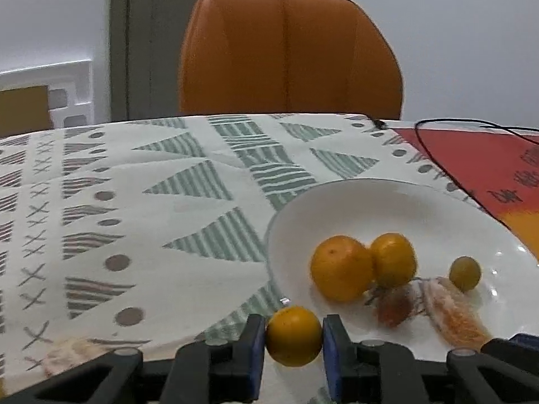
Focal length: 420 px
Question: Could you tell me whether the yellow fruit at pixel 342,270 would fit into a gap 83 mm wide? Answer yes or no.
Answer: yes

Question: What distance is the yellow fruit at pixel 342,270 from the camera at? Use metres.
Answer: 0.257 m

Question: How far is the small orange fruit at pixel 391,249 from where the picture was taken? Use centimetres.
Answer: 27.2 cm

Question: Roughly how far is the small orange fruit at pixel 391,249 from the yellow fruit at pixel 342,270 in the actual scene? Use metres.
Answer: 0.040 m

